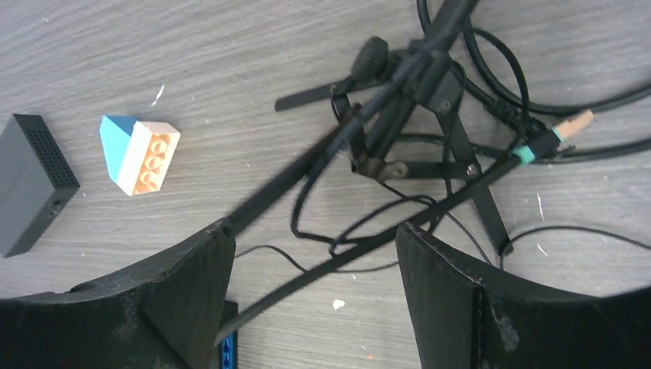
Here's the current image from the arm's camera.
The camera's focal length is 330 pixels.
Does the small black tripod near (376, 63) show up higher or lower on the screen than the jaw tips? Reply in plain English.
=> In the photo, the small black tripod near (376, 63) appears higher than the jaw tips.
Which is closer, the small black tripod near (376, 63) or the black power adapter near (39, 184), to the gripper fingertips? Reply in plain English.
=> Pretty sure it's the small black tripod.
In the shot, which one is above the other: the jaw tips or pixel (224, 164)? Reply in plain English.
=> Pixel (224, 164) appears above the jaw tips in the shot.
